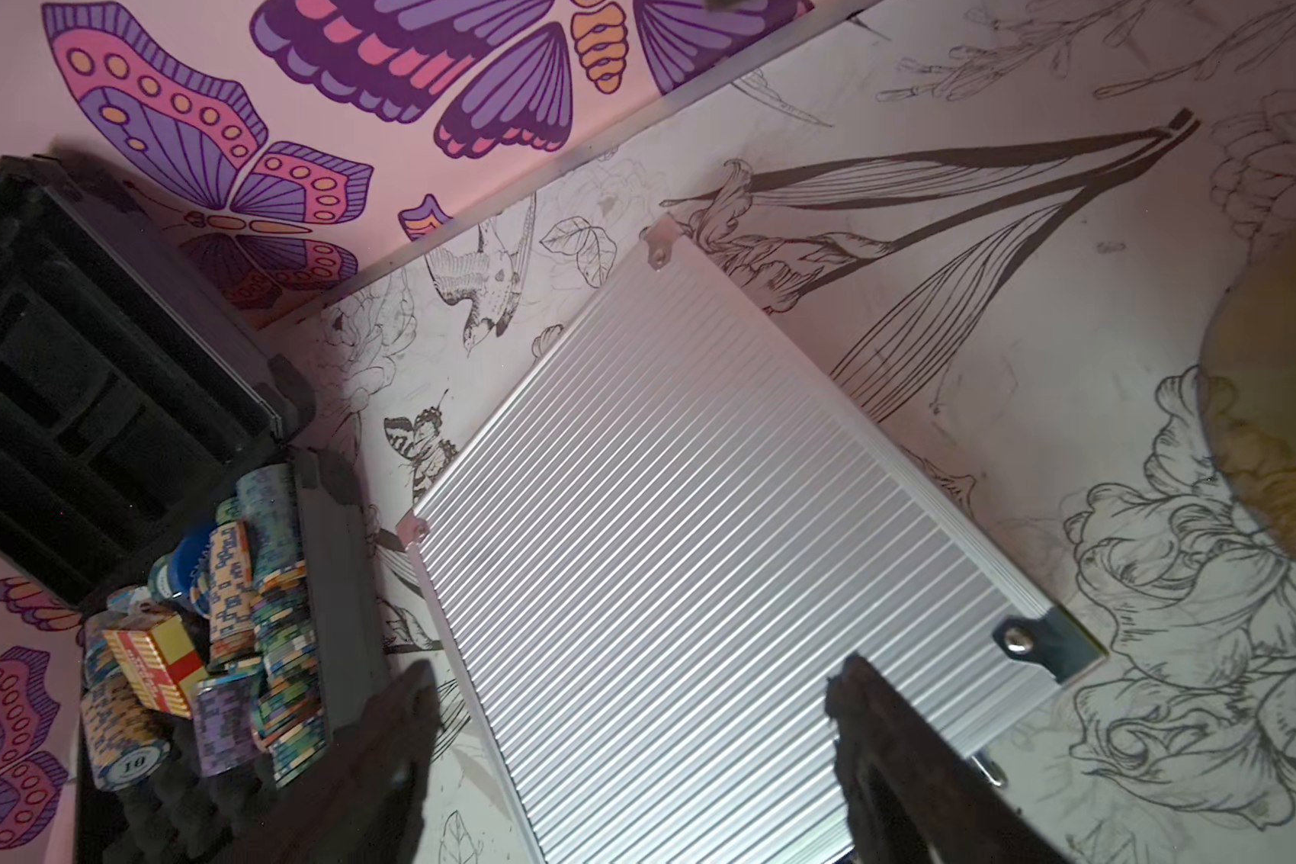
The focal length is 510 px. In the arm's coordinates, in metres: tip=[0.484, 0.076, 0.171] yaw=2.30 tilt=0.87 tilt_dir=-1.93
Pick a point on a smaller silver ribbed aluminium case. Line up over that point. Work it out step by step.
Smaller silver ribbed aluminium case: at (709, 518)
Going straight down, the gripper lands at: (775, 629)
Error right in the picture ≈ -0.023 m
Error up in the picture ≈ 0.036 m
Picture right, in the arm's axes = (cos(yaw), sin(yaw)) = (cos(2.30), sin(2.30)) = (-0.666, 0.746)
Picture up, in the arm's axes = (-sin(yaw), cos(yaw)) = (-0.746, -0.666)
Move = error right · picture right + error up · picture up = -0.023 · (-0.666, 0.746) + 0.036 · (-0.746, -0.666) = (-0.012, -0.041) m
Target = tip + move = (0.484, 0.076) + (-0.012, -0.041) = (0.472, 0.035) m
Distance to move = √((-0.012)² + (-0.041)²) = 0.043 m
Lined up before the move (within 0.02 m)? 0.043 ≥ 0.02, so no
